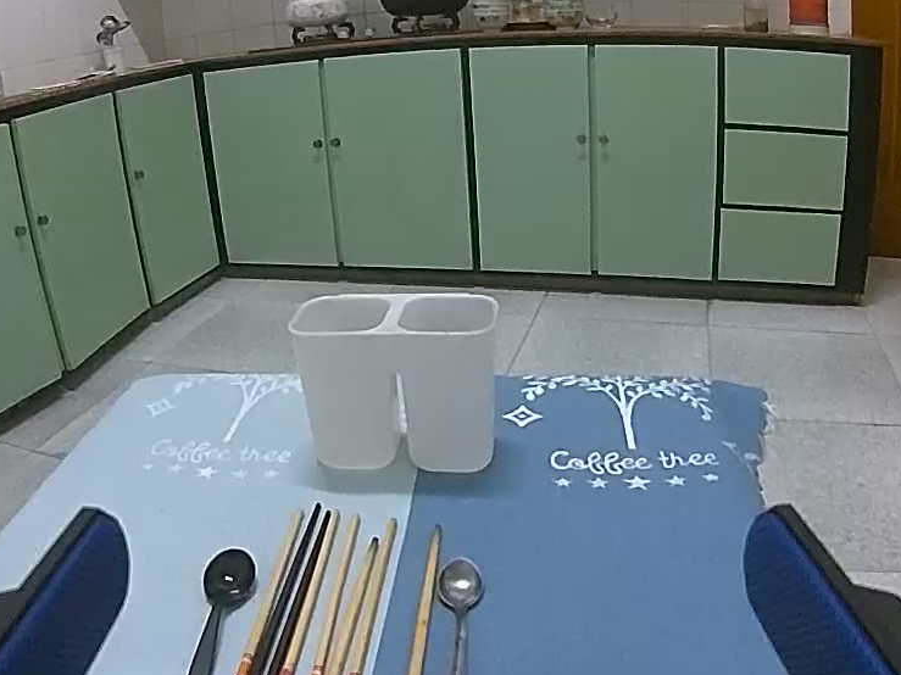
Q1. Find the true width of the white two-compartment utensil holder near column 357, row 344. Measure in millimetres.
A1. 144 millimetres

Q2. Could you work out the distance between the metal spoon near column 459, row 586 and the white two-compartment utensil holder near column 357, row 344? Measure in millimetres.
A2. 187 millimetres

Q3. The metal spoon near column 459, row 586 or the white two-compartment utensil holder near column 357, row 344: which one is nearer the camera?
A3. the metal spoon

